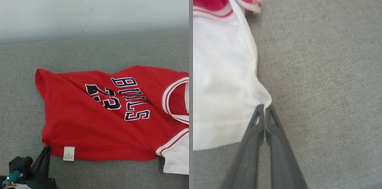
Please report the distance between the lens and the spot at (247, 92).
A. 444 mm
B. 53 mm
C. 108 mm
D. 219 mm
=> C
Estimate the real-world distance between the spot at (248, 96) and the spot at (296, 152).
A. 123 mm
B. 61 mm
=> B
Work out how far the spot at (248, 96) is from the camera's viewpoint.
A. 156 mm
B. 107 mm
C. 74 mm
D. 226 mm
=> B
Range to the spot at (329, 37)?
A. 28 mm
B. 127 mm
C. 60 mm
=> B
